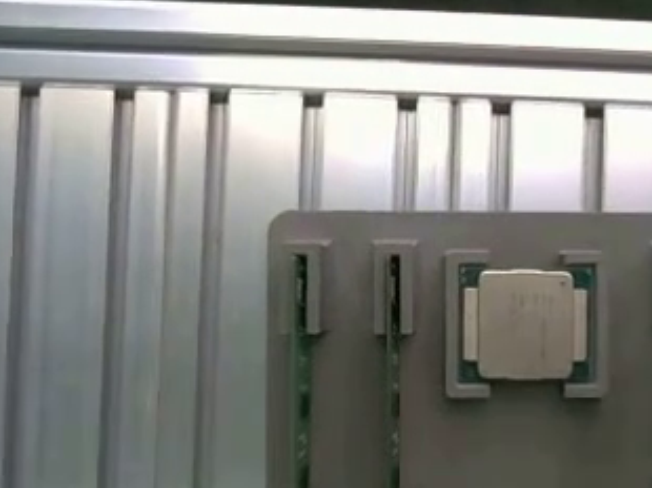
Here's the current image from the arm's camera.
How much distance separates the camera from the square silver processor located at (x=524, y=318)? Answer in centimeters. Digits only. 32.9
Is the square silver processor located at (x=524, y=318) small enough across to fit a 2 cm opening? No.
